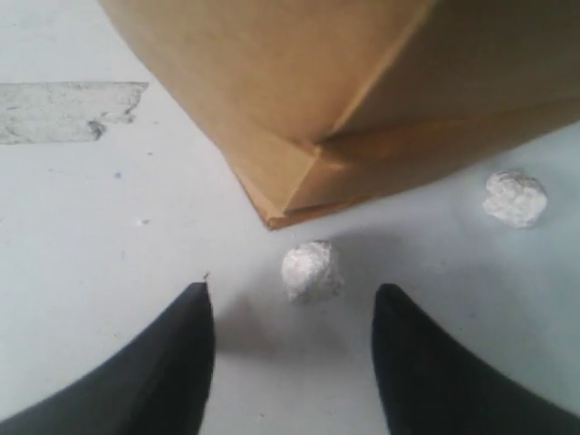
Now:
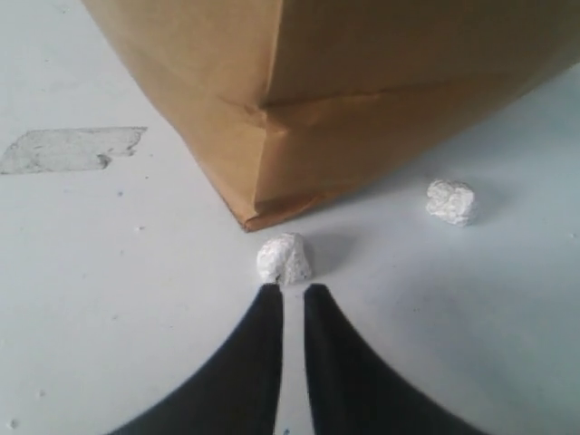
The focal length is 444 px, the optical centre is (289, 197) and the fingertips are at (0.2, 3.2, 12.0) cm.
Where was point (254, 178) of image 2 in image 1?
[289, 193]
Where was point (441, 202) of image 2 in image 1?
[505, 203]
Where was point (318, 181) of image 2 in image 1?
[367, 192]
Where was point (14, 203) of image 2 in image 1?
out of view
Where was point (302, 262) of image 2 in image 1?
[336, 280]
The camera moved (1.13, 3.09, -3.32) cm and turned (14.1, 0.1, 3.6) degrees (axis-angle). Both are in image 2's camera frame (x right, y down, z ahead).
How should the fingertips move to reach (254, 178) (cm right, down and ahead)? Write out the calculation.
Same point in image 1: (289, 193)
Lens distortion: small
Without the rotation = (289, 193) rotated by (-14.1, -0.1, -3.6) degrees = (291, 304)
Parallax in y = 304 - 178 = 126 px
Pixels from centre = 304 - 197 = 107 px
Depth = (focal length * move down - pixels from centre * move ahead) / parallax = (444 * 3.09 - 107 * (-3.32)) / 126 = (1371.96 - (-355.24)) / 126 = 1727.2 / 126 = 13.7 cm
Right of the camera = (x - centre x) * depth / focal length = (254 - 289) * 13.7 / 444 = -1.1 cm
Down from the camera = (y - centre y) * depth / focal length = (178 - 197) * 13.7 / 444 = -0.6 cm
From the fingertips = (right, down, depth) - fingertips = (-1.1, -0.6, 13.7) - (0.2, 3.2, 12.0) = (-1.3, -3.8, 1.7) cm
Would closing now pinch that exact spot? no
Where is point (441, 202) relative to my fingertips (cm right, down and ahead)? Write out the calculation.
Same point in image 1: (505, 203)
Lens distortion: small
Without the rotation = (505, 203) rotated by (-14.1, -0.1, -3.6) degrees = (514, 301)
Parallax in y = 301 - 202 = 99 px
Pixels from centre = 301 - 197 = 104 px
Depth = (focal length * move down - pixels from centre * move ahead) / parallax = (444 * 3.09 - 104 * (-3.32)) / 99 = (1371.96 - (-345.28)) / 99 = 1717.24 / 99 = 17.3 cm
Right of the camera = (x - centre x) * depth / focal length = (441 - 289) * 17.3 / 444 = 5.9 cm
Down from the camera = (y - centre y) * depth / focal length = (202 - 197) * 17.3 / 444 = 0.2 cm
From the fingertips = (right, down, depth) - fingertips = (5.9, 0.2, 17.3) - (0.2, 3.2, 12.0) = (5.7, -3.0, 5.3) cm
Would closing now pinch that exact spot? no
